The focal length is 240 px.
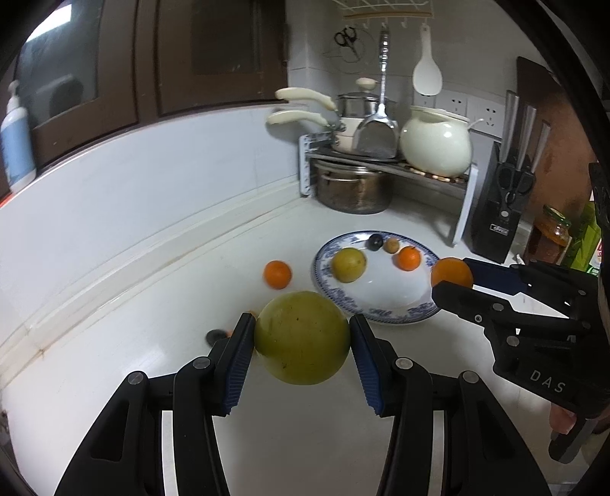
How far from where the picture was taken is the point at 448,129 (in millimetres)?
303

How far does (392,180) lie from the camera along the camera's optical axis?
0.503m

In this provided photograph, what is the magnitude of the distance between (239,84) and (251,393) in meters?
0.570

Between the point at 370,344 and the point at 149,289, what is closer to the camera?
the point at 370,344

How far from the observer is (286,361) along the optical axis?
3.60 inches

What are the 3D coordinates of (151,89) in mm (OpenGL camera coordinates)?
(-275, 307, -274)

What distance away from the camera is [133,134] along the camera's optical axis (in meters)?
0.252

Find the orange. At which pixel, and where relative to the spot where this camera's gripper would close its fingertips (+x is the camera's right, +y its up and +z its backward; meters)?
[452,273], offset (0.098, 0.025, 0.000)

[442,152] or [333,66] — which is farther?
[333,66]

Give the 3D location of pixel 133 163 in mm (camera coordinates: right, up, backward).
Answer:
(-265, 148, -274)

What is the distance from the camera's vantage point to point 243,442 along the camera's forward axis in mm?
161

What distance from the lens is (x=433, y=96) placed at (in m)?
0.414

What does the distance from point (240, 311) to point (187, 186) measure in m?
0.246

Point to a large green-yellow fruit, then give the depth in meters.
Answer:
[302, 338], 0.092 meters

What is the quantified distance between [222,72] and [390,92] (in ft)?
1.400

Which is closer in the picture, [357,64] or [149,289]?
[149,289]

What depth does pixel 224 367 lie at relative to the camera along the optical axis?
0.237ft

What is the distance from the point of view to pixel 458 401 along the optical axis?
0.171 ft

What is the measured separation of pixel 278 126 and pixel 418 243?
38.9cm
